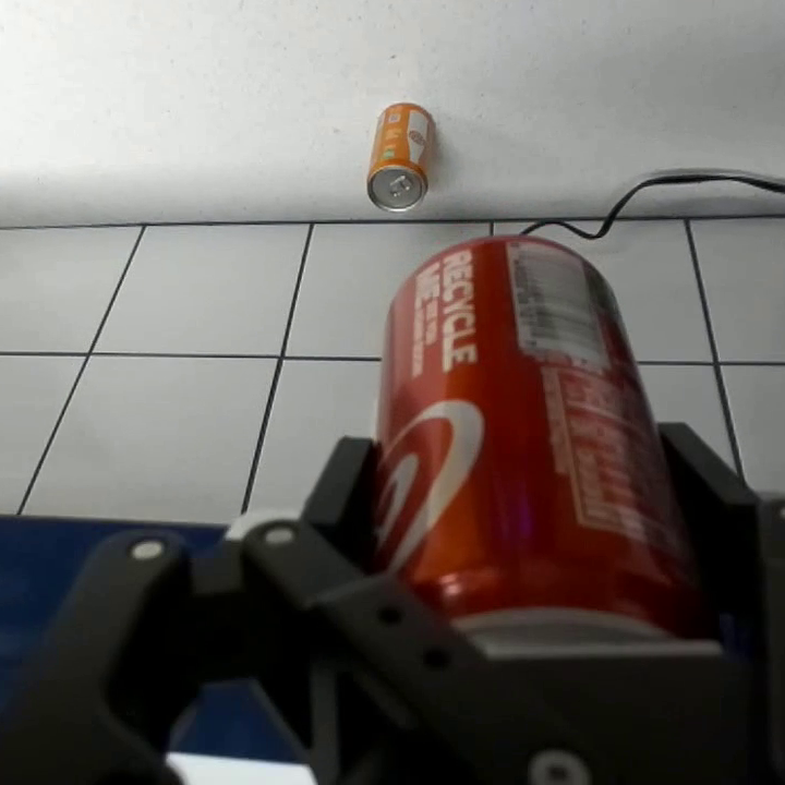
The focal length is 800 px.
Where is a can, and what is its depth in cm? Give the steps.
Location: (399, 183)
Opposite edges: (372, 154), (425, 159)
Size in pixels = √((425 − 372)² + (159 − 154)²) = 53 px
Actual size ≈ 5.0 cm
Distance = focal length × actual size ÷ size in pixels = 800 × 5.0 ÷ 53 = 75.5 cm
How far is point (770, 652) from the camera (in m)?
0.08
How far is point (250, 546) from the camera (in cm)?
11.8
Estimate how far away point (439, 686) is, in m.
0.08
